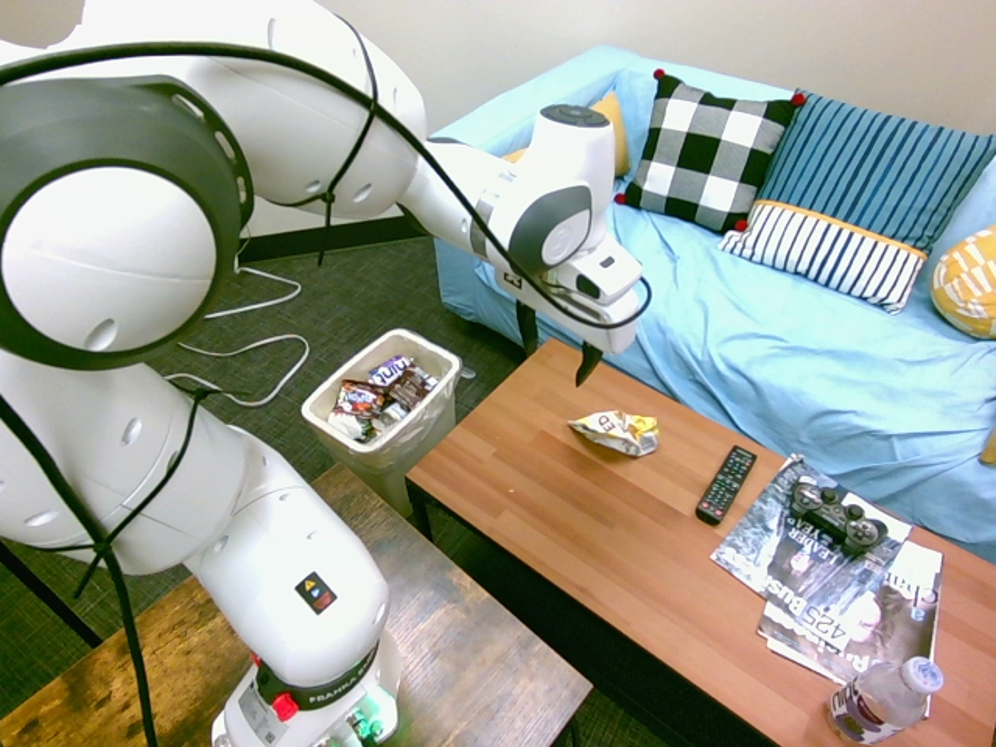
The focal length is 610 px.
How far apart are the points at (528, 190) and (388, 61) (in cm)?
21.8
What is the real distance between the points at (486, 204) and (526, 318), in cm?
26.6
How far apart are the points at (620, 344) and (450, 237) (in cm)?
23.0
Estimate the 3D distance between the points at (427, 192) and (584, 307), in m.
0.23
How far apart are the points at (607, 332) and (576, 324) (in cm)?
4.7
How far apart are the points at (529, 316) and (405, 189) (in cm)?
42.8
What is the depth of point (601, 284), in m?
0.64
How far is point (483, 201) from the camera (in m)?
0.55
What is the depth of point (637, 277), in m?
0.66
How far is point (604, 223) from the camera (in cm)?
65.0
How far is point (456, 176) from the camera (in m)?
0.57
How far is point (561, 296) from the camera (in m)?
0.72
